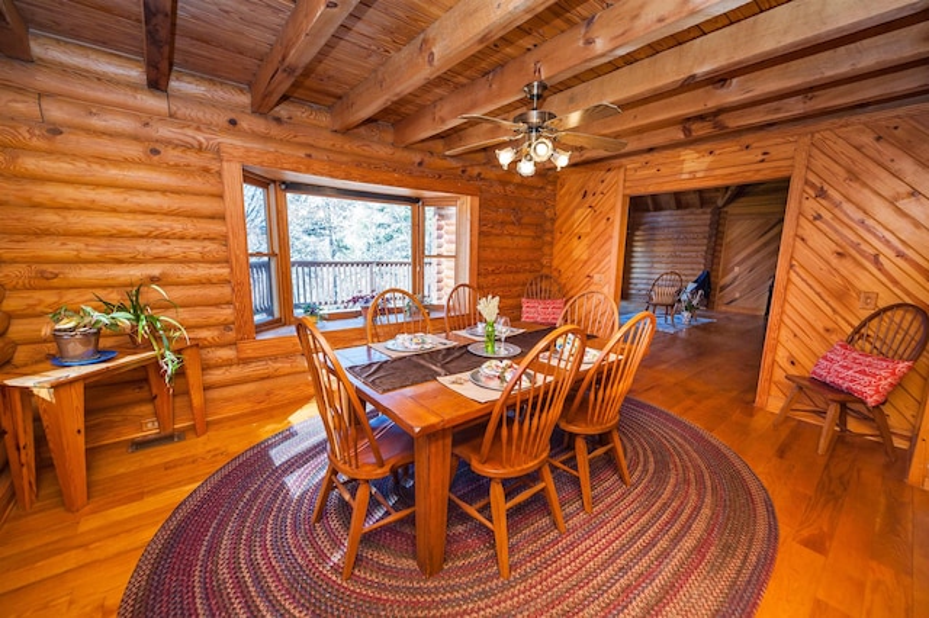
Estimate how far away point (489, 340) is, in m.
2.070
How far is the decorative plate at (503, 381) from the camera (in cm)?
168.6
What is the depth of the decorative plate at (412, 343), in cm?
228.0
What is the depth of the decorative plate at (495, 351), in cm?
220.6
